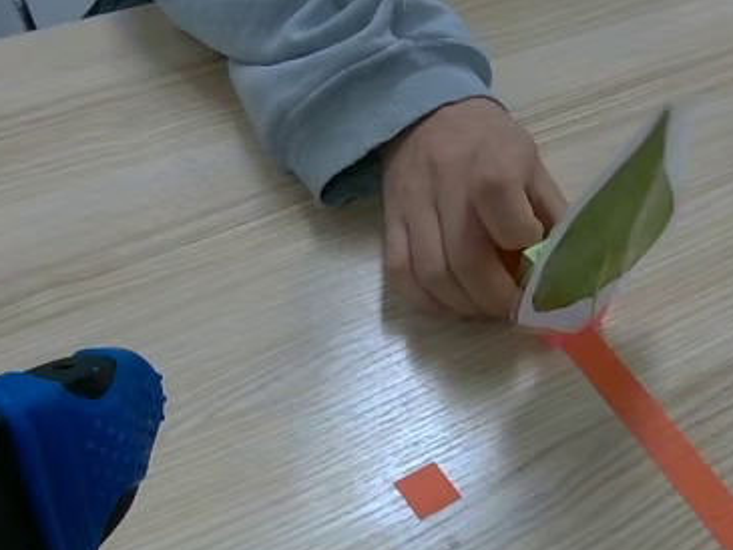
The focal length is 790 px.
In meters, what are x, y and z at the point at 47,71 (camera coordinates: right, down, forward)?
(-0.186, -0.118, 0.483)

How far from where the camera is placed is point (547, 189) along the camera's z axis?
34.4 centimetres

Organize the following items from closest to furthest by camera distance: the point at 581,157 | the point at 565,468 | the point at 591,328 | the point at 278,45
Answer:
the point at 565,468 < the point at 591,328 < the point at 278,45 < the point at 581,157

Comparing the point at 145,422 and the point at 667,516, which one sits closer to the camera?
the point at 145,422

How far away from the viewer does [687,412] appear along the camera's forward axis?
33.2 centimetres

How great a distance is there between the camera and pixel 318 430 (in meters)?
0.33

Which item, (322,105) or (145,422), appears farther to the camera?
(322,105)

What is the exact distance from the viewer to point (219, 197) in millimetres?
417

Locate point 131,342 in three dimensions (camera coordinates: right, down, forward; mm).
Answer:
(-105, 31, 359)

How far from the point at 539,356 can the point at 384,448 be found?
8.4 cm

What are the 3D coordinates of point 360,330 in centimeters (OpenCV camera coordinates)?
(-0.2, 2.6, 36.2)

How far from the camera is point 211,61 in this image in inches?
19.18

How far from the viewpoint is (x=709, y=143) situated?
17.33 inches

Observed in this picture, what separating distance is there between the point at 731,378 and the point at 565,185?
0.14 metres

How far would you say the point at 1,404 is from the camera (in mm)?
85

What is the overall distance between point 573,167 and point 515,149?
0.338 feet

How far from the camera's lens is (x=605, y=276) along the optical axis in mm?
314

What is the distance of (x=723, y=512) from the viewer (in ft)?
0.99

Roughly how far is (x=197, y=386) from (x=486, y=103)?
185 millimetres

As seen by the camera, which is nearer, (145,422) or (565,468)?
(145,422)

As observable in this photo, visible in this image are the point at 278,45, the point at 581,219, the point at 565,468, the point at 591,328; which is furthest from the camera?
the point at 278,45

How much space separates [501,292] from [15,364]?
8.46 inches

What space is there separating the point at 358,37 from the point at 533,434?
202mm
